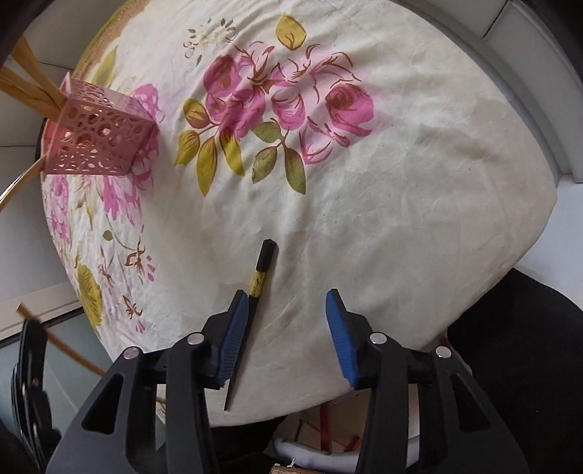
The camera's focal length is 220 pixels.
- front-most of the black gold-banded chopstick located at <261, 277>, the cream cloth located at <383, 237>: The cream cloth.
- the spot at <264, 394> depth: 17cm.
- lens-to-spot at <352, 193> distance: 13cm.
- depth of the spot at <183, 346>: 7cm.
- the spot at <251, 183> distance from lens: 15cm.
